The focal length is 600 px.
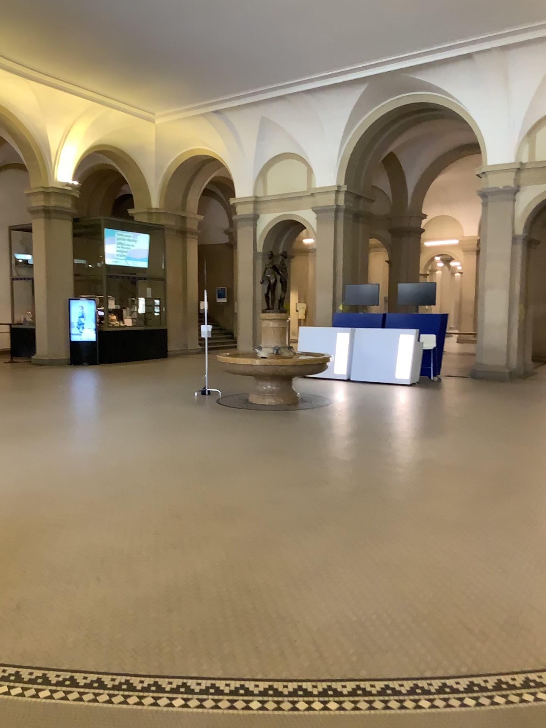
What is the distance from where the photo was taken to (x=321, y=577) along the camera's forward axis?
353 centimetres

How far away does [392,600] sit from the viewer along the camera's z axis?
327cm

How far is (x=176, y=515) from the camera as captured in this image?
14.9ft

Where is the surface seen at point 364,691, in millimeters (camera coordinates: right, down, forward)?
(379, 1378, 2482)

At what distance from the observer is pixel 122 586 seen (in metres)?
3.40

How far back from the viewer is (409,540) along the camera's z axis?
13.4 feet

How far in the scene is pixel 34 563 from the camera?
3.68 meters

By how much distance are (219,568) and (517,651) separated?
1.68m

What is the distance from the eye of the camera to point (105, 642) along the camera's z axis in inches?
112

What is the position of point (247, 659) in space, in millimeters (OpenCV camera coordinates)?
(-110, 1363, 2709)

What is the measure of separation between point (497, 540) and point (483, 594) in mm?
824

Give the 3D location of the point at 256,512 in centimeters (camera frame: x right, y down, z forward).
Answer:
(-12, 119, 462)

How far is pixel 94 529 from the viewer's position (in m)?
4.23

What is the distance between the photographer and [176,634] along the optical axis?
2916 millimetres

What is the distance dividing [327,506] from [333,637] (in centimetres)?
186
